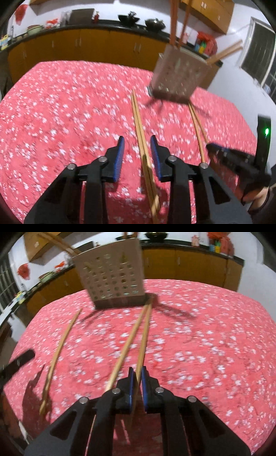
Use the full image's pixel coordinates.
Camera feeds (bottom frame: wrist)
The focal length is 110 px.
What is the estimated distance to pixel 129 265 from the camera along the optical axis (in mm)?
149

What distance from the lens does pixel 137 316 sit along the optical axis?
197 mm

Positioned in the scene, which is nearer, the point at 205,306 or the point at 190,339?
the point at 190,339

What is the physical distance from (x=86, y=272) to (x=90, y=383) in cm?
20.1

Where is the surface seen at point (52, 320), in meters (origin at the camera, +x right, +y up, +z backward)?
(-0.284, 0.080, -0.262)

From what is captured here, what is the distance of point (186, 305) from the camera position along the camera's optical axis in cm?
20.3

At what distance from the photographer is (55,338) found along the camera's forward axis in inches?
7.93

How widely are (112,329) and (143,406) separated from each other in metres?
0.134

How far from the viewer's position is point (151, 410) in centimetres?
6.6

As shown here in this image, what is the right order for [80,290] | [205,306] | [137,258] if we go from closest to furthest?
[137,258]
[205,306]
[80,290]

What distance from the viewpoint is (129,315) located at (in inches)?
7.93

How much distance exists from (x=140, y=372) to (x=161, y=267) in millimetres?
1347

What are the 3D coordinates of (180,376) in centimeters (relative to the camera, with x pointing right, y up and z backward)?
(5.2, -4.0, -12.0)

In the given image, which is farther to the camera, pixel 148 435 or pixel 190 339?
pixel 190 339

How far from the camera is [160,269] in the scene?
104.0 cm

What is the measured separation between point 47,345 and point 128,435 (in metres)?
0.257

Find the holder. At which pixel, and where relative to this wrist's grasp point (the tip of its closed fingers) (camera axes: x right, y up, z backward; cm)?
[112,277], offset (-5.0, 16.6, -4.1)

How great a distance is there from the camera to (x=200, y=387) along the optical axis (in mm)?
105
